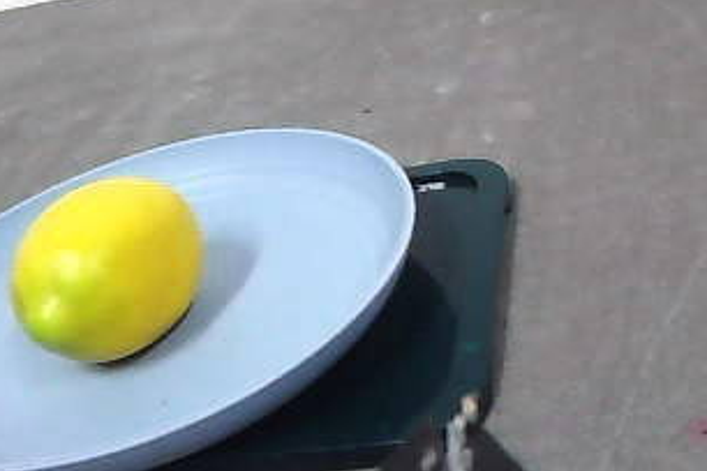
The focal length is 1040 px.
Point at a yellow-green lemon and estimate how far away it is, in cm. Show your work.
Location: (109, 271)
Edge pixels: (10, 271), (202, 271)
Apparent size = 202 - 10 = 192 px
Actual size ≈ 6.1 cm
Distance = focal length × actual size / apparent size = 1040 × 6.1 / 192 = 33.0 cm
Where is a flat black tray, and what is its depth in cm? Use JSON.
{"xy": [430, 365], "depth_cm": 32.5}
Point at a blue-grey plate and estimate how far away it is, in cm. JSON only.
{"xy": [317, 227], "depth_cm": 39.6}
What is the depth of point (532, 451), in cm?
29.3
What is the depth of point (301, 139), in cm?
42.2
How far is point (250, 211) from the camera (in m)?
0.421
